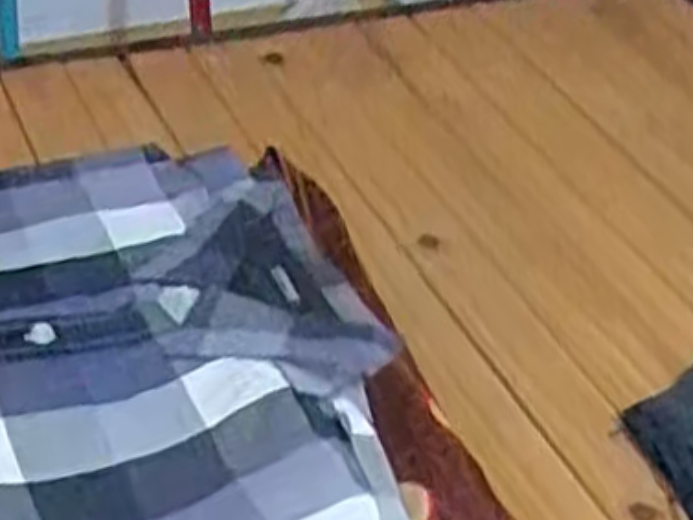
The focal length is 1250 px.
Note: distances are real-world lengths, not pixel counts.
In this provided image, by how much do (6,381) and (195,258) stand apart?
0.14 metres

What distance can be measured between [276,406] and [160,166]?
23.2 cm

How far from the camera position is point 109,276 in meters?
0.69

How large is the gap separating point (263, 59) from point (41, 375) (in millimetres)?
495

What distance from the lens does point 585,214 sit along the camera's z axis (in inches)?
44.41

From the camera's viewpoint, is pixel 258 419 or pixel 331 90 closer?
pixel 258 419

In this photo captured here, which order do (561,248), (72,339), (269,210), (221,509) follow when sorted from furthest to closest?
(561,248)
(269,210)
(72,339)
(221,509)

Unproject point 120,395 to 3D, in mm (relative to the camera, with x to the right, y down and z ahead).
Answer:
(-111, 67, 613)

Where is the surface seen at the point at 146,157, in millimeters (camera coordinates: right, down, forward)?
(-125, -64, 778)

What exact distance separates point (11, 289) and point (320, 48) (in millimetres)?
471

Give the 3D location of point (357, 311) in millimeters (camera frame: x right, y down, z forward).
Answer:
(6, 27, 659)

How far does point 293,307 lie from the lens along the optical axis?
26.34 inches

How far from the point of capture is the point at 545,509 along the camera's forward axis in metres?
0.67

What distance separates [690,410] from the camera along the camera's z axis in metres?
0.71

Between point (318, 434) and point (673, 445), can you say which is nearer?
point (318, 434)

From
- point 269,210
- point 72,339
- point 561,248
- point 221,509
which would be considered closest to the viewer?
point 221,509

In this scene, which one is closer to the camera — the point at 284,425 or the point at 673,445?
the point at 284,425

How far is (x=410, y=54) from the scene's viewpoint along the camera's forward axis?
1.04m

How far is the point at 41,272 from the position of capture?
689 mm

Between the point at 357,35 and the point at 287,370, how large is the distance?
19.86 inches

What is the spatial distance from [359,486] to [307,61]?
0.57m

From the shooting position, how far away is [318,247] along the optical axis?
0.73m

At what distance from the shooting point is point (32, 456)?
0.57 metres
